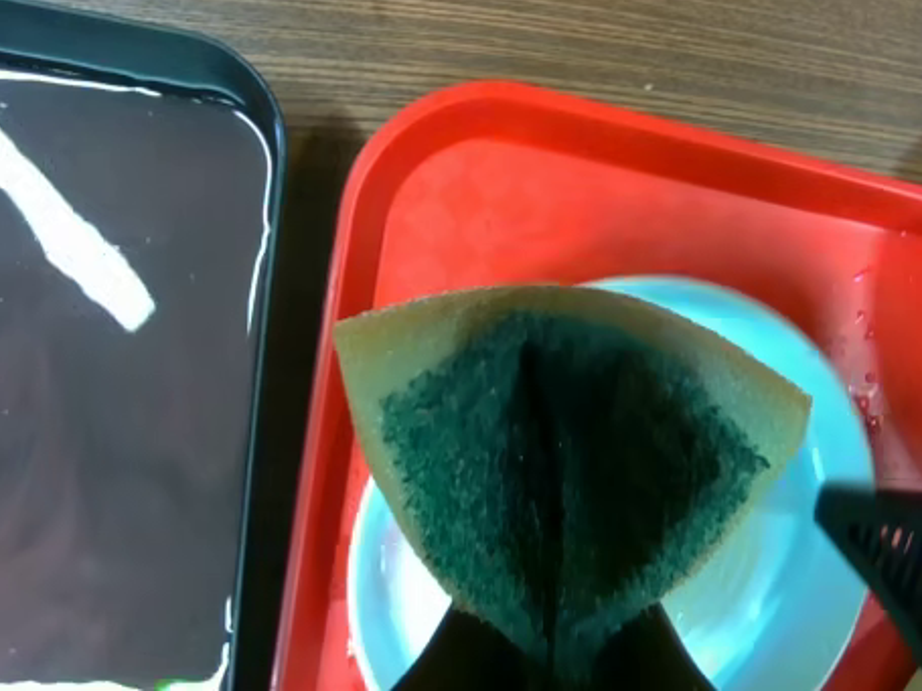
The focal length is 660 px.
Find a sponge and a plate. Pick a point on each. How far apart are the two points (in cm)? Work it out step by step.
Sponge: at (580, 434), depth ≈ 7.4 cm
Plate: at (764, 610), depth ≈ 25.4 cm
Offset in the image plane ≈ 12.4 cm
Depth offset = 25.4 - 7.4 = 18.0 cm
Distance = √(offset in the image plane² + depth offset²) = √(12.4² + 18.0²) = 21.9 cm
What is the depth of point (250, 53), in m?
0.194
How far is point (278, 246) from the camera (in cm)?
19.7
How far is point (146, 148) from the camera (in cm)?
18.5
